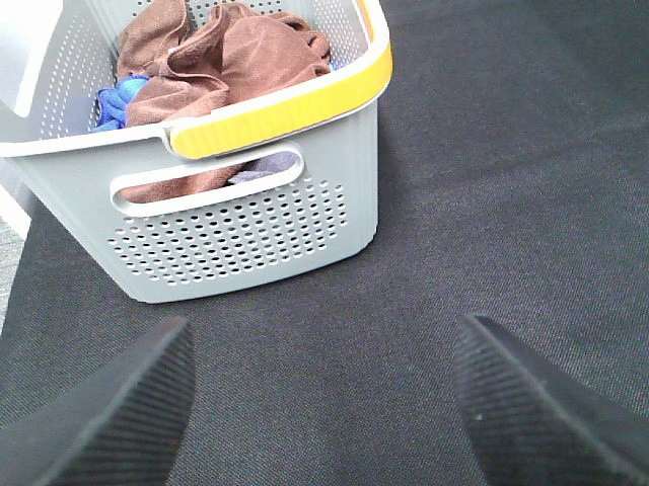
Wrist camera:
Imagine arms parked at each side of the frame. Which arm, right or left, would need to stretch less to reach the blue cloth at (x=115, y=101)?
Left.
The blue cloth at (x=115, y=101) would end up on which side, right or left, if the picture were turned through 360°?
Left.
